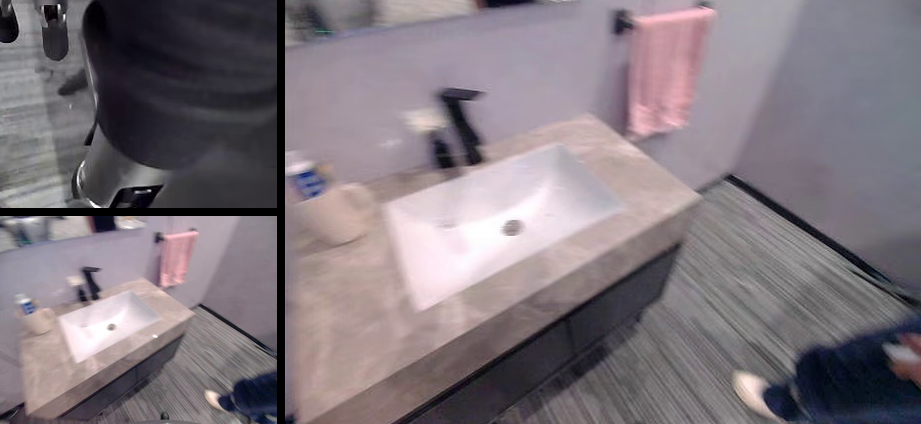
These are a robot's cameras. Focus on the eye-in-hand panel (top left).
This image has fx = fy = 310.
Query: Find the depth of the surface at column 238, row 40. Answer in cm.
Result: The surface at column 238, row 40 appears at a camera distance of 7.5cm.
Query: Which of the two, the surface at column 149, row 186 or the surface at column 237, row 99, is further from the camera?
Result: In terms of distance to the camera, between the surface at column 149, row 186 and the surface at column 237, row 99 the larger belongs to the surface at column 149, row 186.
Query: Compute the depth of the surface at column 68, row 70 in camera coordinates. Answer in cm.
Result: The estimated depth of the surface at column 68, row 70 from the camera is 63.0cm.
